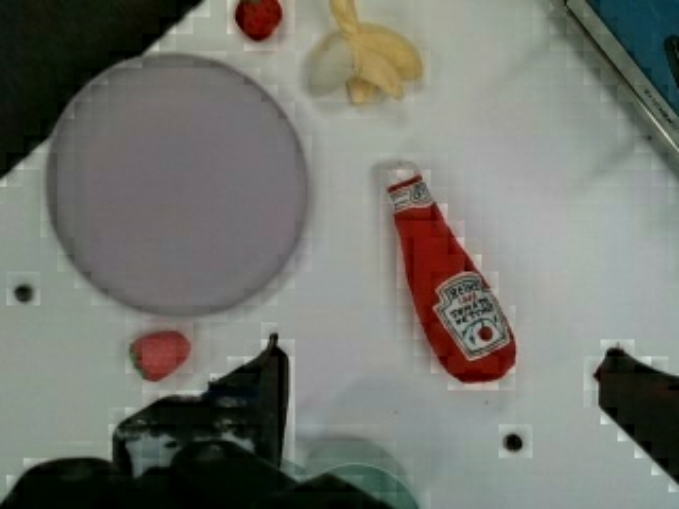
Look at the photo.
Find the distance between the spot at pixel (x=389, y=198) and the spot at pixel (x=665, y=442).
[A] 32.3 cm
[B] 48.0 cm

B

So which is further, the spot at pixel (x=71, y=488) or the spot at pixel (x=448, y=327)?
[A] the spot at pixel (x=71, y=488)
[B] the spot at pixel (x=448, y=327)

B

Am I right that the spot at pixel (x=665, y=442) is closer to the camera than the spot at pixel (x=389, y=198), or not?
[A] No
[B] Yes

B

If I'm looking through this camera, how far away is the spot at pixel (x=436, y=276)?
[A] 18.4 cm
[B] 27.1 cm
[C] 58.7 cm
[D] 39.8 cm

C

